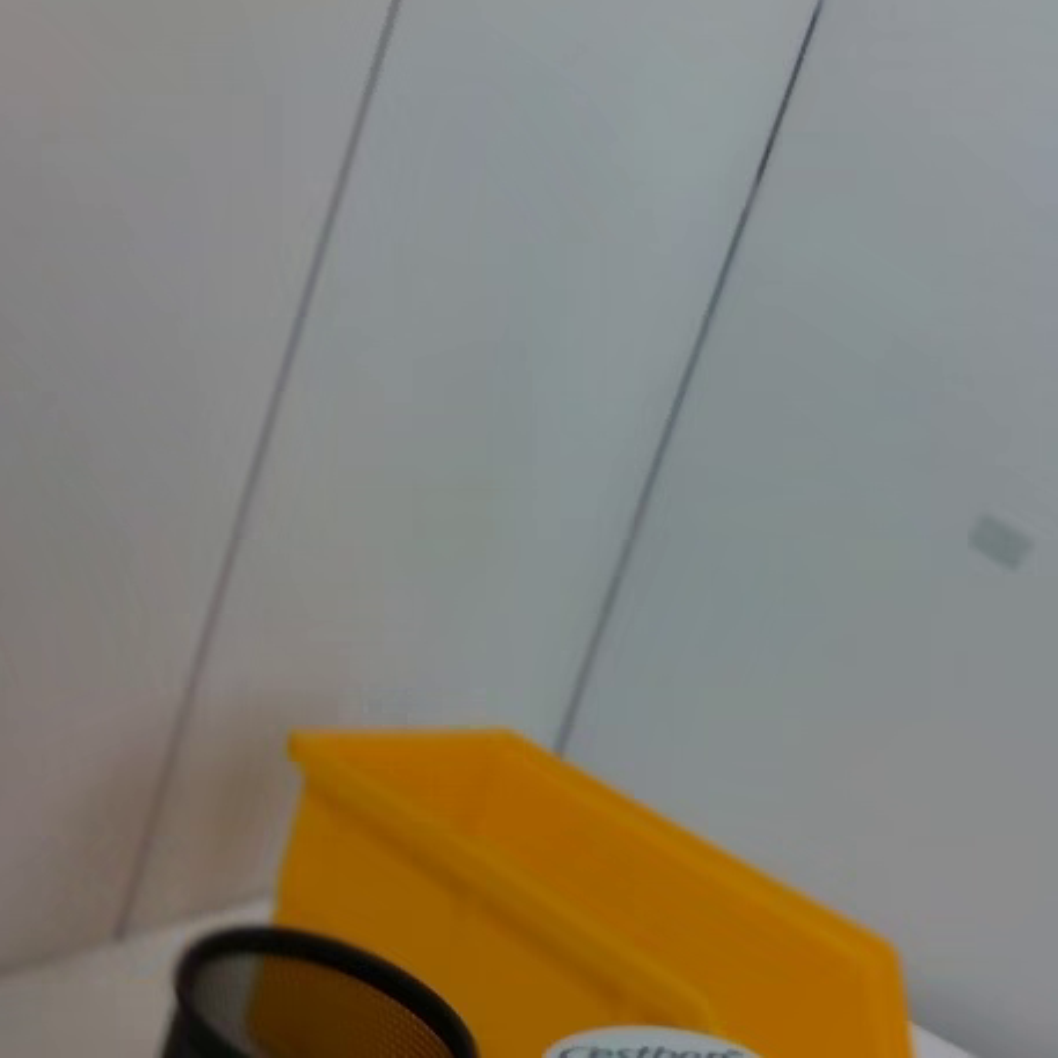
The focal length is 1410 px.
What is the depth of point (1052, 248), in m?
0.78
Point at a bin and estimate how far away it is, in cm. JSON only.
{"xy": [572, 876], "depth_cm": 57.8}
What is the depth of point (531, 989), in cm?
44.7
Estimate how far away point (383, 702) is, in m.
0.71
